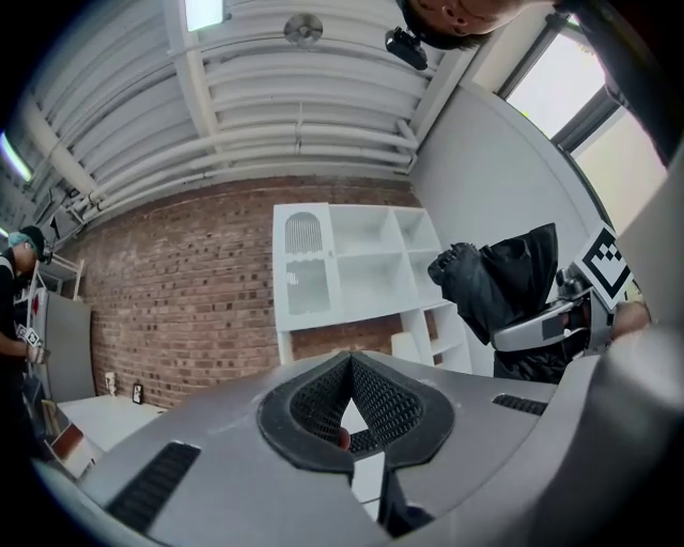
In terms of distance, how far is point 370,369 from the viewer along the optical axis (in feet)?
0.279

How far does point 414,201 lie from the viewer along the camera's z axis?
57.71 inches

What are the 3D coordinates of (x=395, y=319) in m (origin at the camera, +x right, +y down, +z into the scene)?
(0.339, 0.327, 1.063)

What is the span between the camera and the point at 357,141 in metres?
1.116

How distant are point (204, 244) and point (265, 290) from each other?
614mm

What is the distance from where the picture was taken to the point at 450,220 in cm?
117.5

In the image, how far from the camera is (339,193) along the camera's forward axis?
1310 mm

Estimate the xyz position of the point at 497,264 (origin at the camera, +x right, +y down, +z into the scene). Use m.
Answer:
(0.179, -0.010, 0.151)

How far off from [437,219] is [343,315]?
1.230 meters

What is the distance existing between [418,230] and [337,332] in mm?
911

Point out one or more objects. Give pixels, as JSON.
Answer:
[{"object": "umbrella", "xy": [513, 283]}]

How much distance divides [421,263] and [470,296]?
99.1cm

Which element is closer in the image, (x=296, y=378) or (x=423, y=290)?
(x=296, y=378)

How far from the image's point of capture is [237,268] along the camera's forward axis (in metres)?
0.958

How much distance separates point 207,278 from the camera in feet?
2.924

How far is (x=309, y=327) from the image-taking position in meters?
0.648

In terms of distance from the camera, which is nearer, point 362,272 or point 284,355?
point 284,355

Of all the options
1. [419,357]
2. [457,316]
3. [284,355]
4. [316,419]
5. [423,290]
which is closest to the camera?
[316,419]
